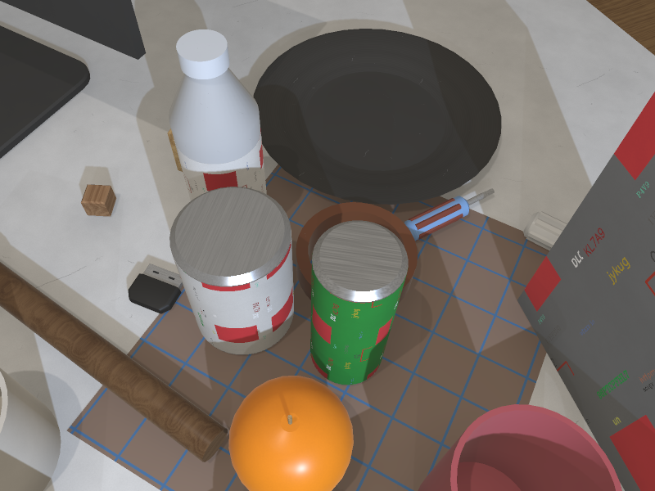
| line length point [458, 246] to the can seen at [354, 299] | 20 centimetres |
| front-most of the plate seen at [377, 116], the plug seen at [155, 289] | The plug |
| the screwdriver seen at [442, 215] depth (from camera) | 47 centimetres |
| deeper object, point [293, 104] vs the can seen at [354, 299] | Point [293, 104] |
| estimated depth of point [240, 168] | 39 centimetres |
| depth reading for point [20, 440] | 32 centimetres |
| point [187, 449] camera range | 37 centimetres |
